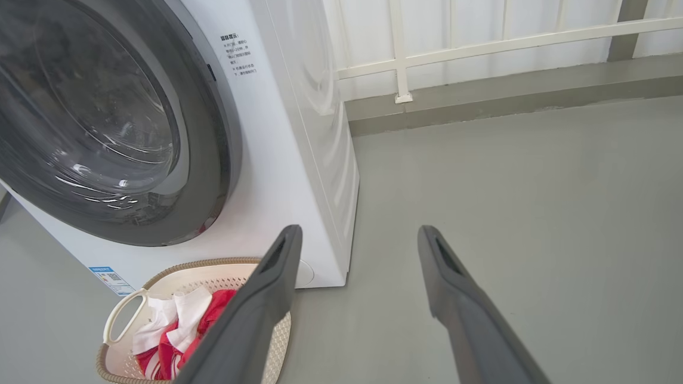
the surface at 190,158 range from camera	0.461m
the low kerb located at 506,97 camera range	1.258m
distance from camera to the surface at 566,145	1.010m
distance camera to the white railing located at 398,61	1.350m
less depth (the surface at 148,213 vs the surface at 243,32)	The surface at 243,32
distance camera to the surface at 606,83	1.174m
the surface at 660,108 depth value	1.084m
